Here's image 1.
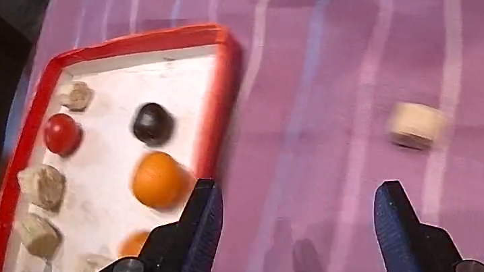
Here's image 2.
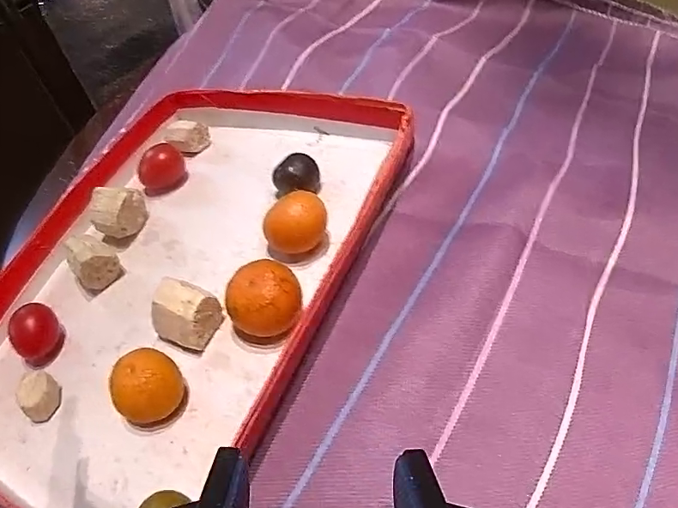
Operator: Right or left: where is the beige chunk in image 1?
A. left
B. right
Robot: B
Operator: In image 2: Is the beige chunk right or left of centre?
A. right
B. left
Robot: B
